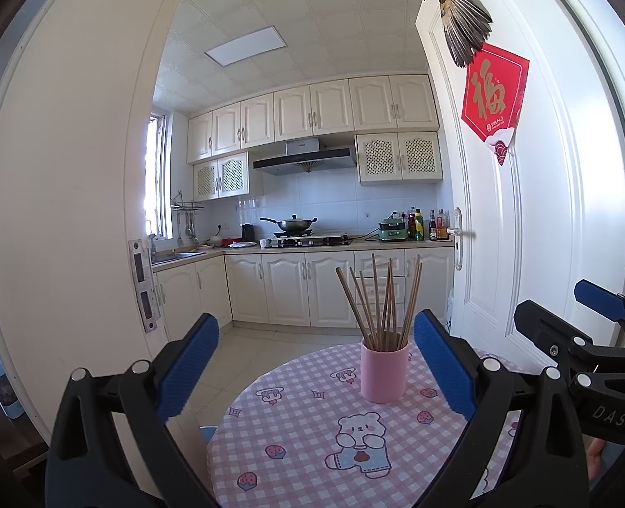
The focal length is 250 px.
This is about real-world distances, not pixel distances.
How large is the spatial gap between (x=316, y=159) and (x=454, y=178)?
4.524ft

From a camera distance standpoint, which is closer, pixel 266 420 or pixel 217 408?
pixel 266 420

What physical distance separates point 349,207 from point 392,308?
210.1cm

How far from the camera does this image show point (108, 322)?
23.9 centimetres

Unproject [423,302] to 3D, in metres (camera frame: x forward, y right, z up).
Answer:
(1.864, 0.881, -0.390)

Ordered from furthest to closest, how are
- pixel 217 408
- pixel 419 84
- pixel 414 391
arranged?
1. pixel 419 84
2. pixel 217 408
3. pixel 414 391

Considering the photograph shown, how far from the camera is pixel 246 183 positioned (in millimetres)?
2395

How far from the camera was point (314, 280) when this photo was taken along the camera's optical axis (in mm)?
2080

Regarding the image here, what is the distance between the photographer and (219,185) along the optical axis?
249.0cm

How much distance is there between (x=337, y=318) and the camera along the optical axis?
2.087m

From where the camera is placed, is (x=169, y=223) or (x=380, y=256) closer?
(x=380, y=256)

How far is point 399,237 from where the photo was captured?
1979mm

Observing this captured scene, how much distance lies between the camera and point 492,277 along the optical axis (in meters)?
0.650

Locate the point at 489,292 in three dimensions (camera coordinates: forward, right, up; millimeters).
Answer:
(673, 574, -133)

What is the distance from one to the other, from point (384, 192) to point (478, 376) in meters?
2.432

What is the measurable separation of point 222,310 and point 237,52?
2.199 meters

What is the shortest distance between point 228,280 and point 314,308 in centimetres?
85.9

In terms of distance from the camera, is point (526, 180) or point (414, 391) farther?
point (526, 180)

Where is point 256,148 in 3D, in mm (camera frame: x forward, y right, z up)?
(2267, -548, 1020)

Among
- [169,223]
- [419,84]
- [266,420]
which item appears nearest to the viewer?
[266,420]

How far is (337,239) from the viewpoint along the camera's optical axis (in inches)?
85.25

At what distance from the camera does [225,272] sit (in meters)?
2.279

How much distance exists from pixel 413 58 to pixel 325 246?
1800 mm
